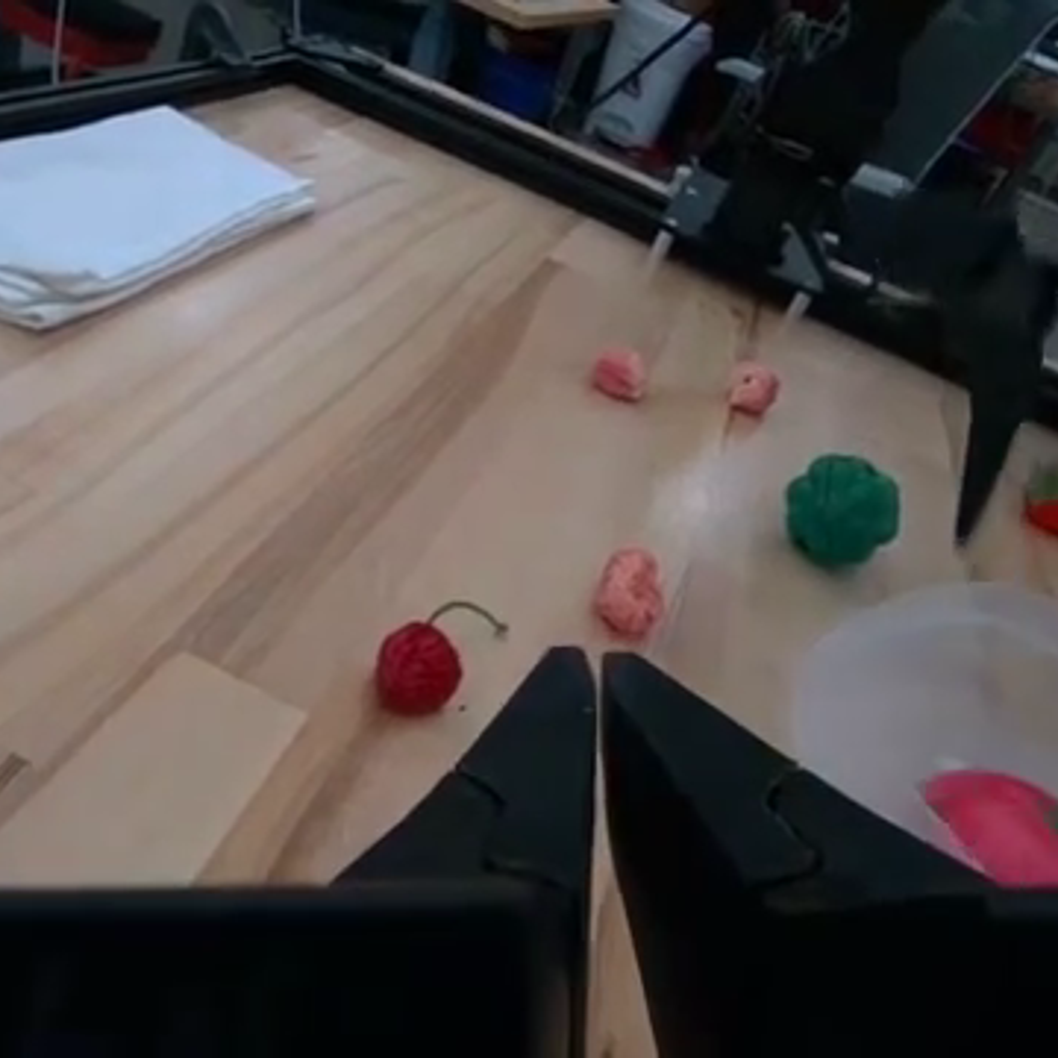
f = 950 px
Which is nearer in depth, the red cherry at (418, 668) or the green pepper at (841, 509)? The red cherry
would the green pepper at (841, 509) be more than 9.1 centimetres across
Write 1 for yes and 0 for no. 0
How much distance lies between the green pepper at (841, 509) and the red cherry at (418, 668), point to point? About 22.4 centimetres
